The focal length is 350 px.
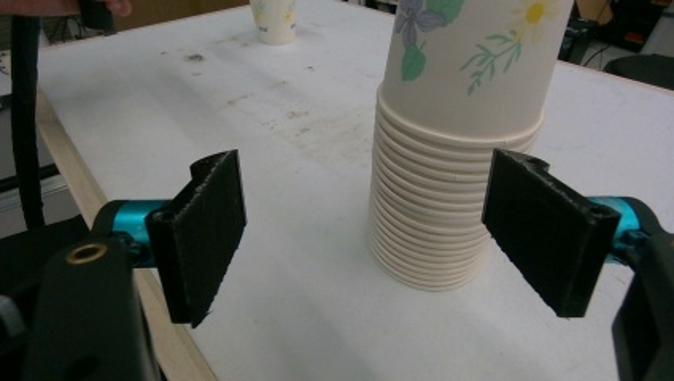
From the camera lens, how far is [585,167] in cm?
27.4

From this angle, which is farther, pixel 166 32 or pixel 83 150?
pixel 166 32

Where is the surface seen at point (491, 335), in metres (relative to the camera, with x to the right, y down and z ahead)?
(0.079, 0.074, 0.174)

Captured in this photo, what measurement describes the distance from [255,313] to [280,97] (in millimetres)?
245

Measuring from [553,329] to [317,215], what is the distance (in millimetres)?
150

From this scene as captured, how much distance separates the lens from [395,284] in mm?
197

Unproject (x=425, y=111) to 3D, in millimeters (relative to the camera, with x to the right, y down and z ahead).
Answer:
(34, -30, 133)

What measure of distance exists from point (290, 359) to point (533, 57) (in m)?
0.16

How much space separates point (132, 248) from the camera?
0.08 m

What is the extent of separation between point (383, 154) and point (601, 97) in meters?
0.34

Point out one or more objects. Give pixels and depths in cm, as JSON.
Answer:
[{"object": "single cup", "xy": [274, 21], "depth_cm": 46.3}]

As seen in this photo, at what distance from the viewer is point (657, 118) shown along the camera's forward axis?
0.33 m

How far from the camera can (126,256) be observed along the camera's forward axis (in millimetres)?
67

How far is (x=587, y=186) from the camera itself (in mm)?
257

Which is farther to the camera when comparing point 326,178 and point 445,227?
point 326,178

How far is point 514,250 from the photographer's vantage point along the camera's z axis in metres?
0.10

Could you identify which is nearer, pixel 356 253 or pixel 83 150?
pixel 356 253

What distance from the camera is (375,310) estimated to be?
18.5 cm
